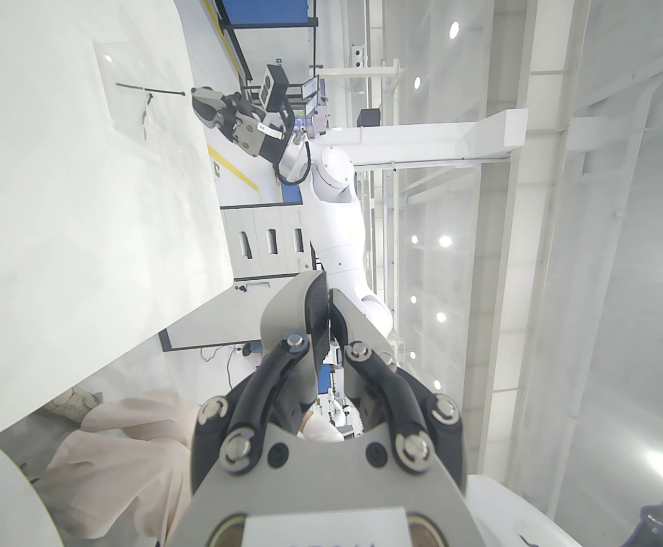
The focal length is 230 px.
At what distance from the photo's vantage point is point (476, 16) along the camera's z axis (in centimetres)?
246.5

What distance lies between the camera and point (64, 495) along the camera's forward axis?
1.434 ft

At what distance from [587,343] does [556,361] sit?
372 millimetres

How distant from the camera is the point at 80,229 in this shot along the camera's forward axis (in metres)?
0.235

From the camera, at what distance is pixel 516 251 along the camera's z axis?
7.877 ft

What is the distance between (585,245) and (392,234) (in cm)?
245.6

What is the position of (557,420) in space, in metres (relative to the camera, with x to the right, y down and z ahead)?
(2.408, 1.494, 2.349)

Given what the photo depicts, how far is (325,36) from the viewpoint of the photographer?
333.6 cm

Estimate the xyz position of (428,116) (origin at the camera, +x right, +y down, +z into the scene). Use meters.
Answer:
(1.490, -2.224, 3.220)

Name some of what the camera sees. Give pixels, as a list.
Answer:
- tie (151, 88)

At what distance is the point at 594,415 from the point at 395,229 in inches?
123.38

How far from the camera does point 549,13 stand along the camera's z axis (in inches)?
79.31

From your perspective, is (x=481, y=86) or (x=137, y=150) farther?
(x=481, y=86)

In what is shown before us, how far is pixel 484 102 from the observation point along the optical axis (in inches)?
96.48

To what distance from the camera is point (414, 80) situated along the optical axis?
3.345 m

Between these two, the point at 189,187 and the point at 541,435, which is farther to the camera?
the point at 541,435

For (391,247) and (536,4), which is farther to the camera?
(391,247)

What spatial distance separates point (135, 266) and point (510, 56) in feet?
12.033
